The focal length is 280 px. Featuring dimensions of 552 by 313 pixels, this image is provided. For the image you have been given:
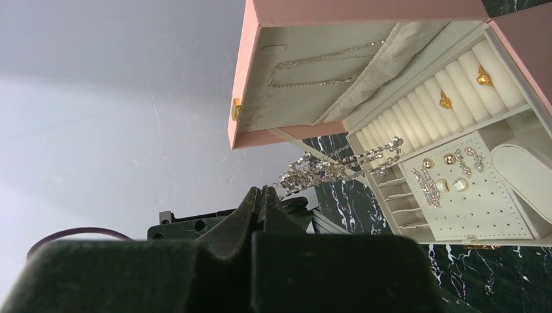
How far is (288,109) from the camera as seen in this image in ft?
1.08

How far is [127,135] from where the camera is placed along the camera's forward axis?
662 mm

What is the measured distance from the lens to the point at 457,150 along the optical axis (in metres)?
0.26

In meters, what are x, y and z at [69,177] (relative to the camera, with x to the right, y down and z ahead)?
(-0.468, 0.041, 0.631)

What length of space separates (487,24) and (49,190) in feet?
2.62

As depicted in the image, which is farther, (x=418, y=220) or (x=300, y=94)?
(x=418, y=220)

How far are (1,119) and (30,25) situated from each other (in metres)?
0.20

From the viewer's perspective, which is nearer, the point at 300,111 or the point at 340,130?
the point at 300,111

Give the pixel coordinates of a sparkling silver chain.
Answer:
(326,171)

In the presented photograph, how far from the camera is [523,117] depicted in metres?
0.23

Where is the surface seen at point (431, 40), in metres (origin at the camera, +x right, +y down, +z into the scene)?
(0.134, -0.103, 0.242)

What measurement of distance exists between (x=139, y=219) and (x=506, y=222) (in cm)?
71.1

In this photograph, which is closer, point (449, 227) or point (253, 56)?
point (253, 56)

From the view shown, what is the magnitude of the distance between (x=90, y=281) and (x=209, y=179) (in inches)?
28.86

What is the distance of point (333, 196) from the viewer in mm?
705

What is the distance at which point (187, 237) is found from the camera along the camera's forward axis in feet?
0.66

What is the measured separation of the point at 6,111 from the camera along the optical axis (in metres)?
0.58

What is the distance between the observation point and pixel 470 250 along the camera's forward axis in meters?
0.38

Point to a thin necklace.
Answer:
(312, 60)
